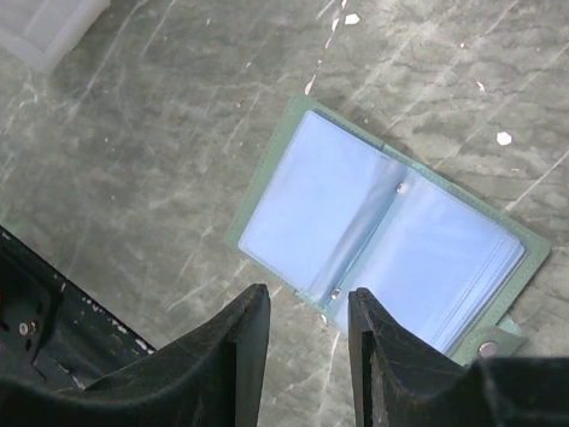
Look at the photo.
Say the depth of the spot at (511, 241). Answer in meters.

0.222

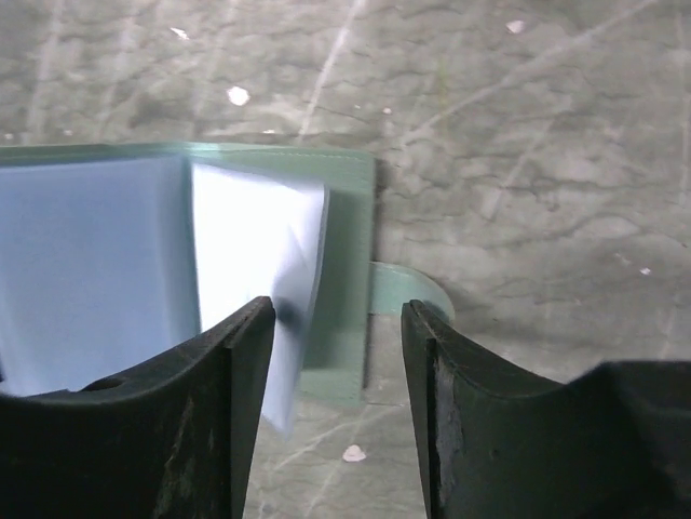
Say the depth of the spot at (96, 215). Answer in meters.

0.154

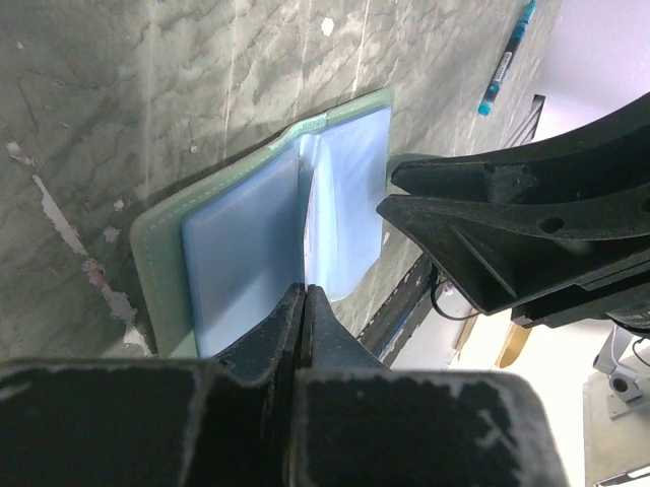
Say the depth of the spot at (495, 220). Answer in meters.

0.170

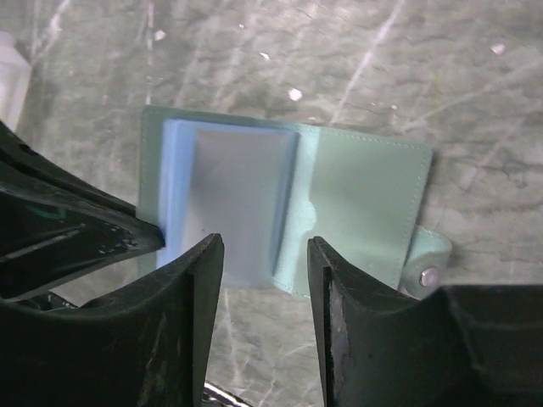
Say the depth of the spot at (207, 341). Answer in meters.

0.116

